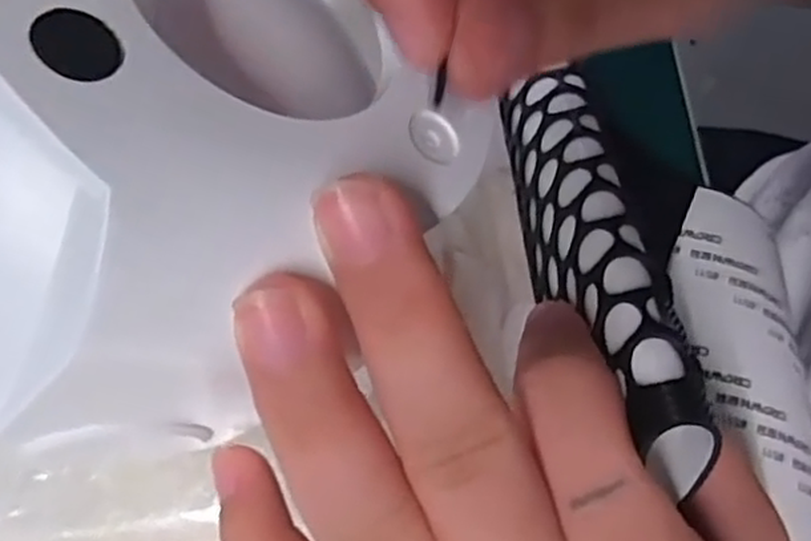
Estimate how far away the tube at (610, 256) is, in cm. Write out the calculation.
Edge pixels: (517, 84), (687, 498)
Physical size ≈ 9.8 cm
Size in the image = √((687 − 517)² + (498 − 84)²) = 448 px
Focal length ≈ 810 px
Distance from the camera = focal length × physical size / size in the image = 810 × 9.8 / 448 = 17.7 cm
